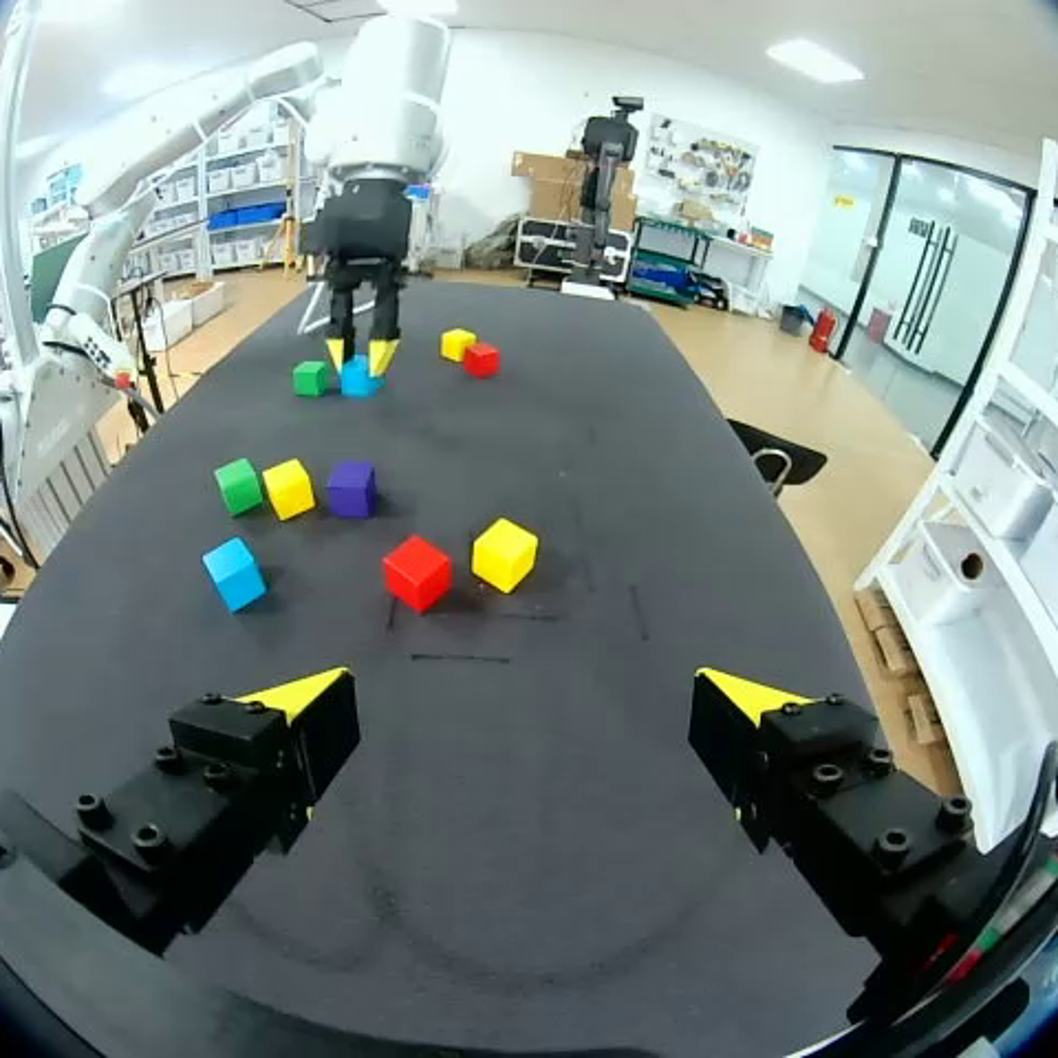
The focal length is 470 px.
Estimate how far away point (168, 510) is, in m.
0.305
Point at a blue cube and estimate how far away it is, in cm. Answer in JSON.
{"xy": [230, 563], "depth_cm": 24.4}
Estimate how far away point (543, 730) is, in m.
0.236
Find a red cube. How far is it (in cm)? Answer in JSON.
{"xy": [417, 567], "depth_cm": 27.1}
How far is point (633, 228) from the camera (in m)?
3.390
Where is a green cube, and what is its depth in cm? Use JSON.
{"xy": [241, 483], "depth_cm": 30.4}
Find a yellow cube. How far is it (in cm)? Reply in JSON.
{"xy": [505, 552], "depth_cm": 29.1}
